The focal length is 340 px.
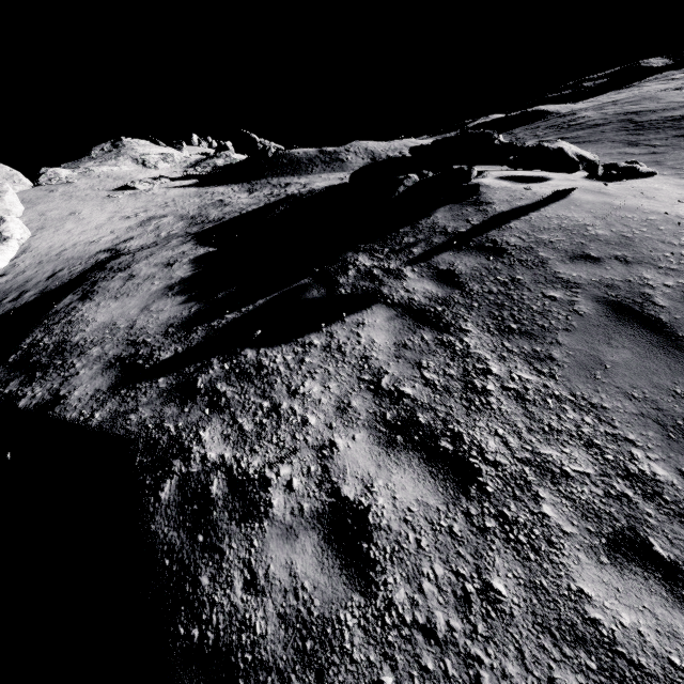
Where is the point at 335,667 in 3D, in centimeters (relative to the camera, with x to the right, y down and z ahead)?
(-4, 193, 202)

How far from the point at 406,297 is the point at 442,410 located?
7.15 feet

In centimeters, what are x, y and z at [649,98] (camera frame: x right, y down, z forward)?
(1783, -1411, 1984)

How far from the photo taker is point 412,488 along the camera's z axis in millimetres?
2809

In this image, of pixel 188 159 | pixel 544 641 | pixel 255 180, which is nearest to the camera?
pixel 544 641

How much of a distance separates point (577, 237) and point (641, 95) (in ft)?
86.6

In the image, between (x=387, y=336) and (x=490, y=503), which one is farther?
(x=387, y=336)

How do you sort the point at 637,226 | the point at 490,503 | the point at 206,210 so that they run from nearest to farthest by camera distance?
1. the point at 490,503
2. the point at 637,226
3. the point at 206,210

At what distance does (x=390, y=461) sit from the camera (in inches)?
119

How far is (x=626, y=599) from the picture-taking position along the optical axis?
7.15 feet

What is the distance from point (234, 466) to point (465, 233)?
5.62 metres

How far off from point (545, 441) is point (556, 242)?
12.8 feet

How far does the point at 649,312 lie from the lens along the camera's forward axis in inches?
162

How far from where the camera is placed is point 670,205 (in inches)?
230

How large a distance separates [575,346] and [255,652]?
4168mm

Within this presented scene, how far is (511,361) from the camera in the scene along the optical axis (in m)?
3.94

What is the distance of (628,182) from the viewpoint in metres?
7.46

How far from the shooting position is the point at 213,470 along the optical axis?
302 centimetres

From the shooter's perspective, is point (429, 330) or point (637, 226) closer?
point (429, 330)

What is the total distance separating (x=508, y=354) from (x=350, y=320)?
79.9 inches

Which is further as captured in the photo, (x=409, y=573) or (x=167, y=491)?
(x=167, y=491)

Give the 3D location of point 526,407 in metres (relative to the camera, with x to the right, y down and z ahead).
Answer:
(1.84, 0.66, 3.41)

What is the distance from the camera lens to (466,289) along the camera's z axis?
5160mm
